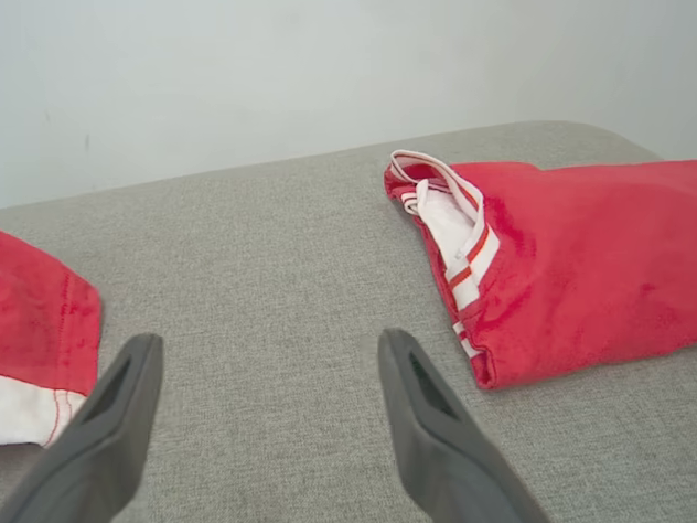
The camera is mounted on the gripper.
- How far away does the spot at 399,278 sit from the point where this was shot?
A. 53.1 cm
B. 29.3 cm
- B
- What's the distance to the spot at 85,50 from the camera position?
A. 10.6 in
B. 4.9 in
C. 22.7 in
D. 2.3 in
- C
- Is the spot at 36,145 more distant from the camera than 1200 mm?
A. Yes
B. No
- B
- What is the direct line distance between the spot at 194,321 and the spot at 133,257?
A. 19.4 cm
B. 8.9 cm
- B
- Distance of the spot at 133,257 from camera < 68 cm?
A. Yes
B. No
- A
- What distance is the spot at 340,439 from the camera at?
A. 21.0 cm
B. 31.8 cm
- A
